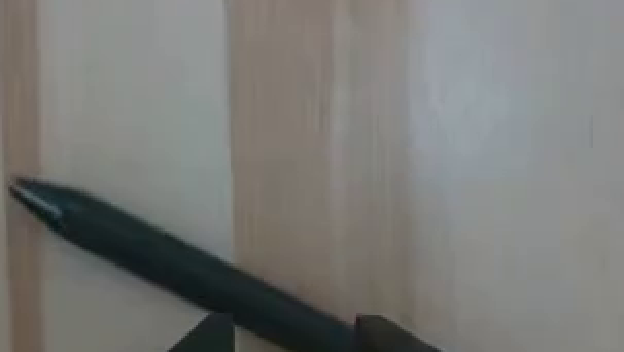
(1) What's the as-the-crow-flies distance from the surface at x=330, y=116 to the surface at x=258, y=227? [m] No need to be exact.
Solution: Around 0.03 metres.
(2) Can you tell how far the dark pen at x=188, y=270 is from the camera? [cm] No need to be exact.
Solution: Around 12 centimetres.
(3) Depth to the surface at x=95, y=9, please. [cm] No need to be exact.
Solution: Around 13 centimetres.
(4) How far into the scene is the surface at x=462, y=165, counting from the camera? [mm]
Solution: Around 140 millimetres.
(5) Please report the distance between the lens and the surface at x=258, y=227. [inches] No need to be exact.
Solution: Around 5 inches.
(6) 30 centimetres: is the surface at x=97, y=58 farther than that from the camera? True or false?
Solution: False.
